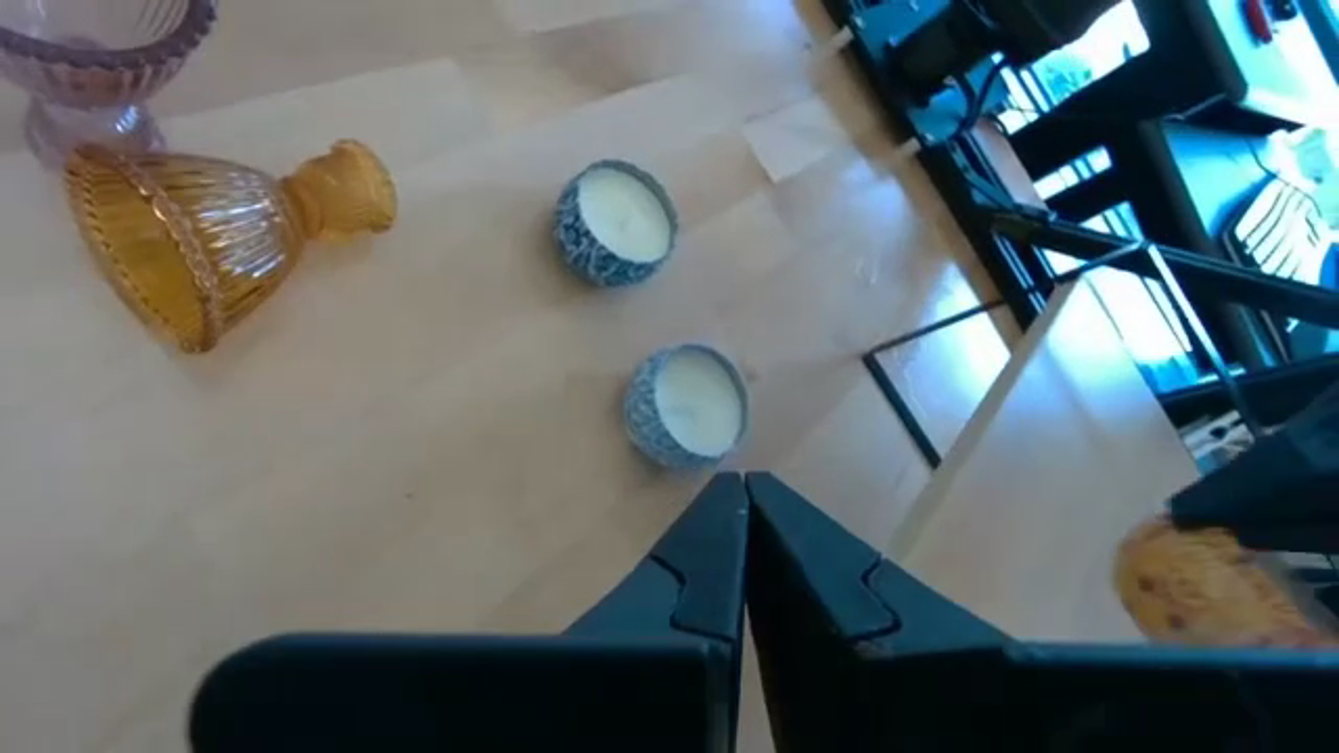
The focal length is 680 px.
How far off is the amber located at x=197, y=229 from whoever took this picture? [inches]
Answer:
8.2 in.
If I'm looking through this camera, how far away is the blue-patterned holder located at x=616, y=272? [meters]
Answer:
Around 0.335 m.
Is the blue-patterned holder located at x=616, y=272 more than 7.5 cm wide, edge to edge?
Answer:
No
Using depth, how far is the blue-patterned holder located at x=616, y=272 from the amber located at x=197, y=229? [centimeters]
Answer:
I get 17.4 cm.
